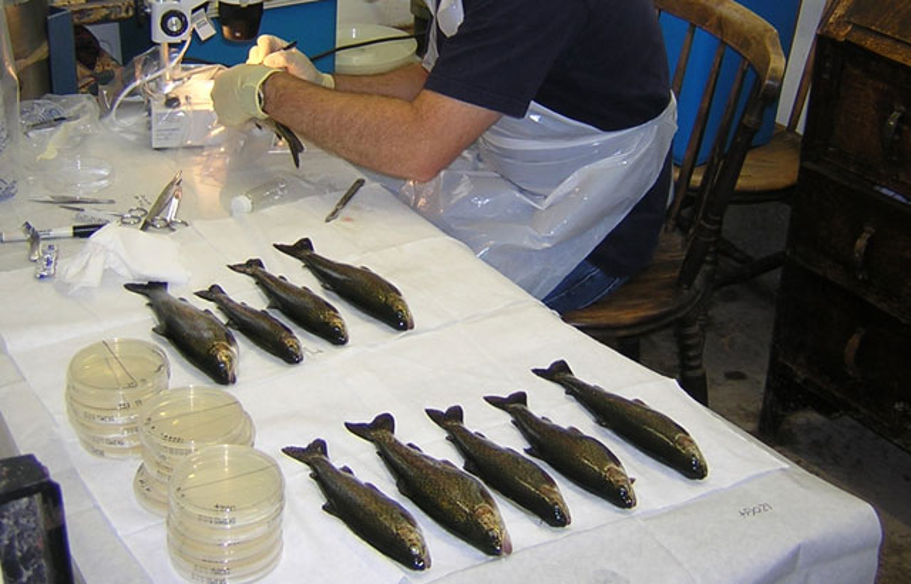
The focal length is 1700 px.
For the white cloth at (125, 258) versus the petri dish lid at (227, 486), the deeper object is the white cloth.
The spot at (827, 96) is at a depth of 2.28 metres.
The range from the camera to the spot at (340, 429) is 1.56 metres.
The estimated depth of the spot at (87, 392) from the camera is 1.50 metres.
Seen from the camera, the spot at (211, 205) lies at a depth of 1.93 metres.
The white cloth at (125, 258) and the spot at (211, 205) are 0.21 metres apart.
